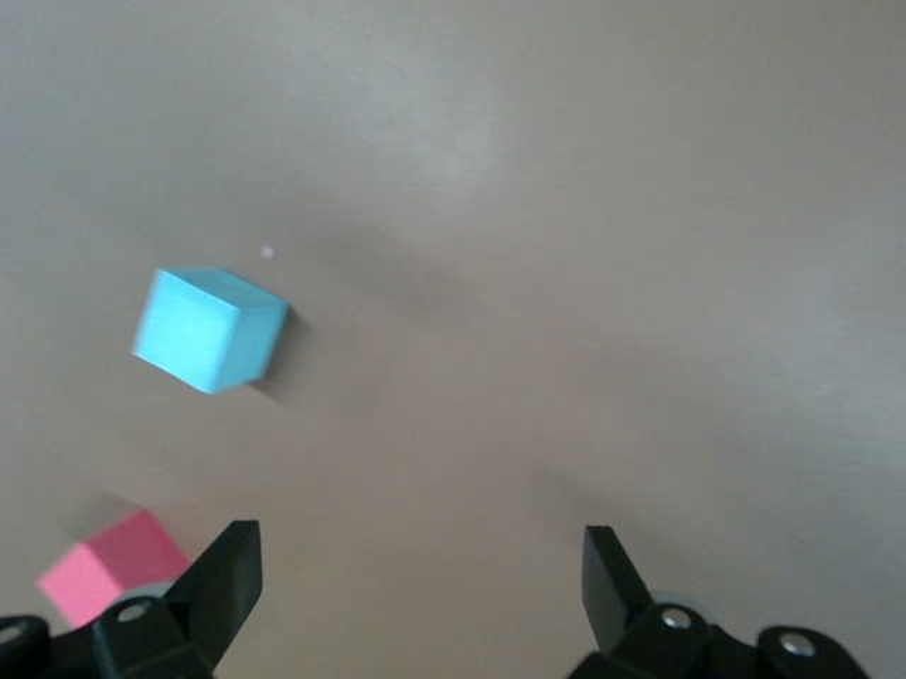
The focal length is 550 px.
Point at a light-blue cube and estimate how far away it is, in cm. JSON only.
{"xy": [208, 330], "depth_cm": 33.7}
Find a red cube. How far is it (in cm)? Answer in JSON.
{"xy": [106, 569], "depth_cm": 39.2}
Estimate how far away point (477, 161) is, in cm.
34.3
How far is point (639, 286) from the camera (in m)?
0.33
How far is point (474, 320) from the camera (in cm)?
36.0
